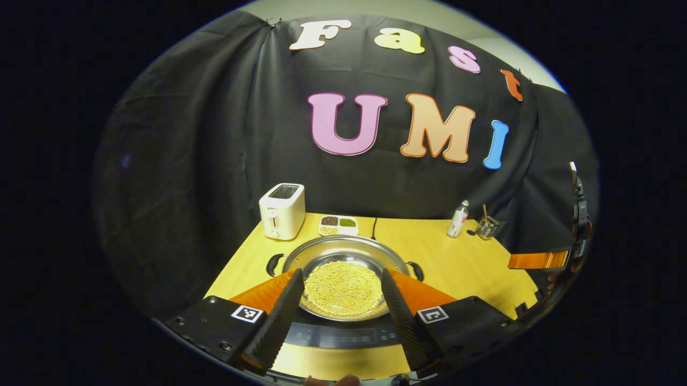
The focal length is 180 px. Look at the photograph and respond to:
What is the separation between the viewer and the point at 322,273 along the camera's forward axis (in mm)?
379

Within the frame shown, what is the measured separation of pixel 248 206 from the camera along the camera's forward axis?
789 millimetres

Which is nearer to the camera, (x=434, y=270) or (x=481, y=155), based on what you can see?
(x=434, y=270)

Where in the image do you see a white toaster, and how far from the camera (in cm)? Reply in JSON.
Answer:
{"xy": [282, 210], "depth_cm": 50.5}

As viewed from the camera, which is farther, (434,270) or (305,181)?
(305,181)

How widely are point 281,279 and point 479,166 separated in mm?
918

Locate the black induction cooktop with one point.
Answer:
[338,337]

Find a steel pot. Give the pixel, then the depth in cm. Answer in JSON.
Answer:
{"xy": [344, 247], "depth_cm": 44.6}

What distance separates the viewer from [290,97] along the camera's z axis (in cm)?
57.8

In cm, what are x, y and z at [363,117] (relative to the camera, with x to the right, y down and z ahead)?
(7.2, -35.3, 60.0)

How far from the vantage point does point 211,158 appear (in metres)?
0.54

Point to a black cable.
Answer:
(374, 224)

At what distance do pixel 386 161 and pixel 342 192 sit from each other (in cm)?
24.5

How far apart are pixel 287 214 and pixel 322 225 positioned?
18.6 centimetres

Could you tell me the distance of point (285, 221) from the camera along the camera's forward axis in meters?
0.52

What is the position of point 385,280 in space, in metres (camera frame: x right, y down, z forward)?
(0.034, 0.078, 0.125)

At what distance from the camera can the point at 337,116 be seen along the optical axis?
2.001 feet

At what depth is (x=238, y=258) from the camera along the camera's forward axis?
0.43 m

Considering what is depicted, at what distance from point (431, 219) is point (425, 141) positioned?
1.427 feet

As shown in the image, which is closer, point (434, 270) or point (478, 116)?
point (434, 270)

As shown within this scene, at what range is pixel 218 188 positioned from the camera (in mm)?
622
